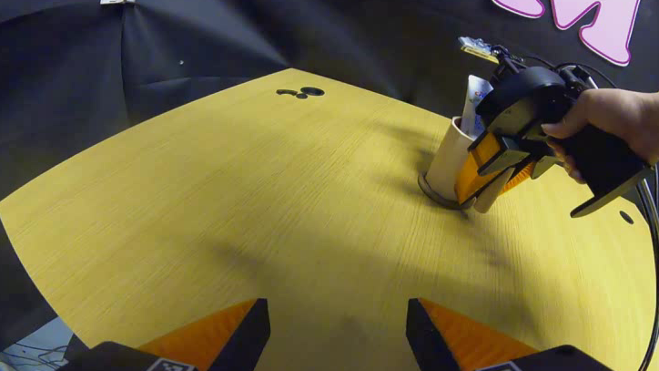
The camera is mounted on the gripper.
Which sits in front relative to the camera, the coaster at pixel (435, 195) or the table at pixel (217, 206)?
the table

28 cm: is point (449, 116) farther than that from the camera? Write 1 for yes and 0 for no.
1

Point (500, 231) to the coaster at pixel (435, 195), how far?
around 10.2 cm

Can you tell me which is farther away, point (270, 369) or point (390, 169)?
point (390, 169)

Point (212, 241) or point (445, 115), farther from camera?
point (445, 115)

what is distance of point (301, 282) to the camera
around 22.5 cm

